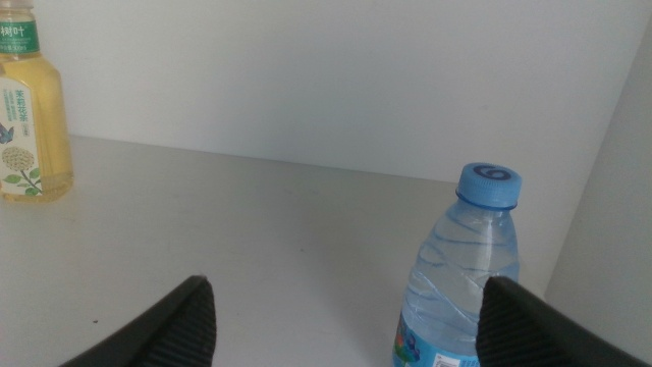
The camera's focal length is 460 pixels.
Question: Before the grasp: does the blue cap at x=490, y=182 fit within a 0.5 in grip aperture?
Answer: no

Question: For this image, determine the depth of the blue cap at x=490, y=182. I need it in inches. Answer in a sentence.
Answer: The blue cap at x=490, y=182 sits 9.2 in from the camera.

